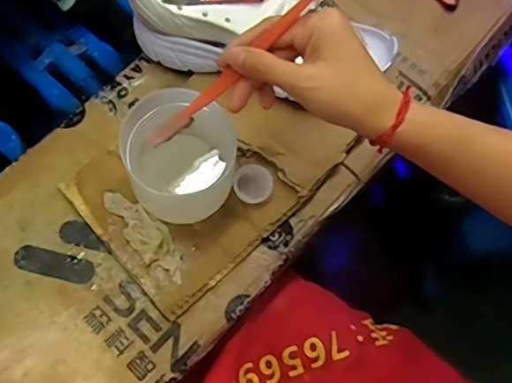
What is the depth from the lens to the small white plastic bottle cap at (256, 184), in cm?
48.2
